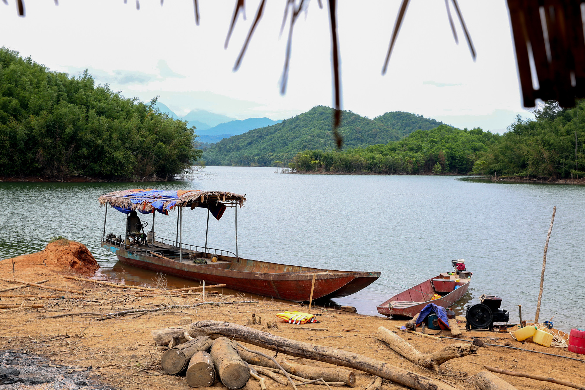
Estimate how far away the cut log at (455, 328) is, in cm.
739.1
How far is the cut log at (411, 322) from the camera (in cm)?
768.0
